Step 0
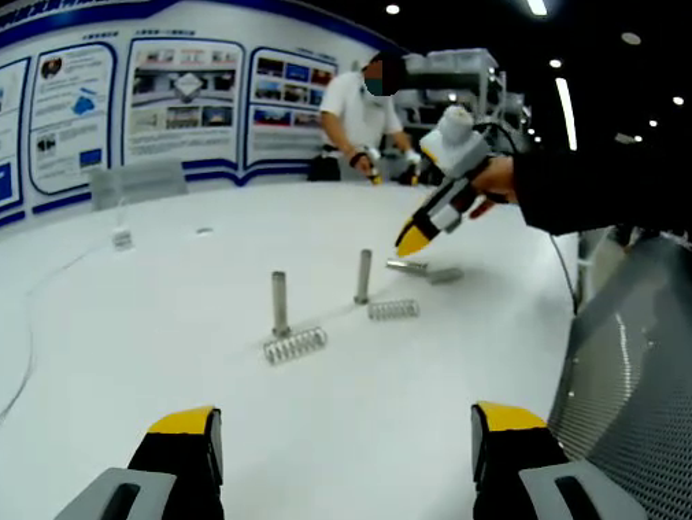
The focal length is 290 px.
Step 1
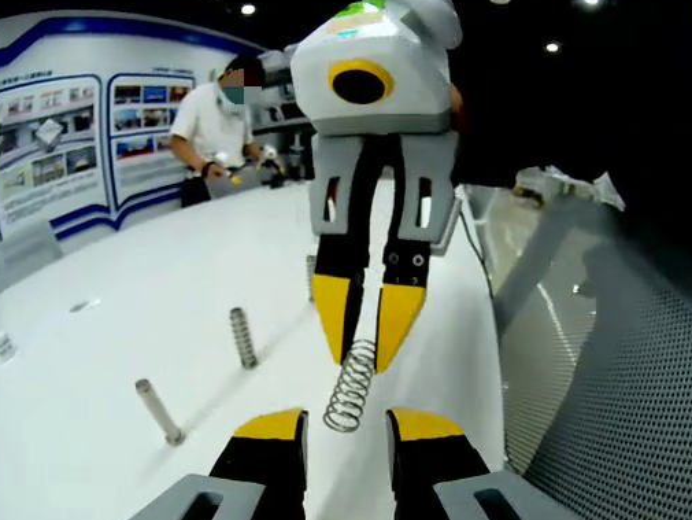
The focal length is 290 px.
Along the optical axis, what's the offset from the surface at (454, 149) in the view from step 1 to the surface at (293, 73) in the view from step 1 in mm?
approx. -27 mm
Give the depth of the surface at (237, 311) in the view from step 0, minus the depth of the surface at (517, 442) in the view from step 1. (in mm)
114 mm
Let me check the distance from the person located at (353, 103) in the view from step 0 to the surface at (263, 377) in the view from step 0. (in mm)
approx. 1476 mm
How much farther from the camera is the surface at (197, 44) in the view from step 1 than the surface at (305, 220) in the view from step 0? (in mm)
1312 mm
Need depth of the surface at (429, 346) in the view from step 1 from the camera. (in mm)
approx. 264 mm
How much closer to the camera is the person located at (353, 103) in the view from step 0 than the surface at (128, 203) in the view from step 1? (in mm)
419 mm
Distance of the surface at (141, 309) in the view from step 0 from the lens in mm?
approx. 254 mm
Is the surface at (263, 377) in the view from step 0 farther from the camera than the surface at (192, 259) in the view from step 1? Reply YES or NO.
NO
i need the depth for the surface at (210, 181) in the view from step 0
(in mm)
approx. 2063 mm
